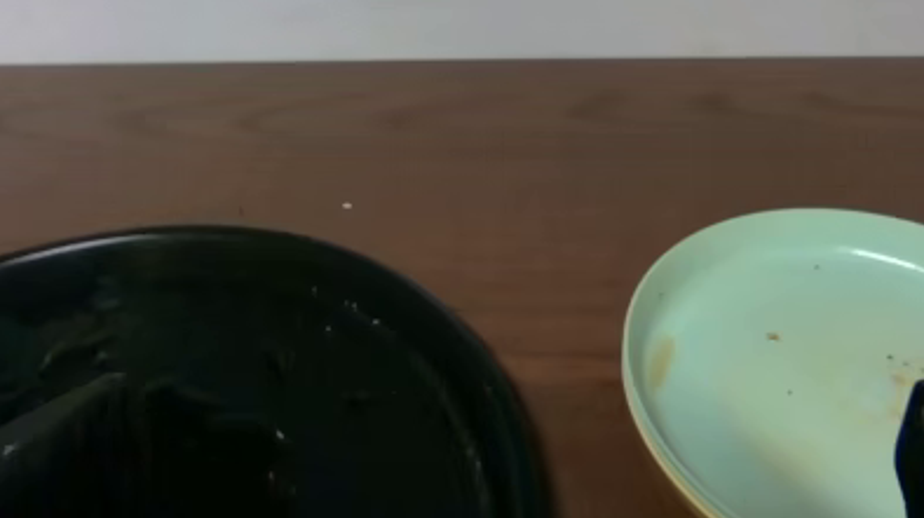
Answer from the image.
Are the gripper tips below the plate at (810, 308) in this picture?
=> Yes.
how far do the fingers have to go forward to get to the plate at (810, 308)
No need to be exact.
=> 9 inches.
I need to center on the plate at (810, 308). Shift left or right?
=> Right.
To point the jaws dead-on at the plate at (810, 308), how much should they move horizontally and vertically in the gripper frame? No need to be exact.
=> 5 inches right / 5 inches down.
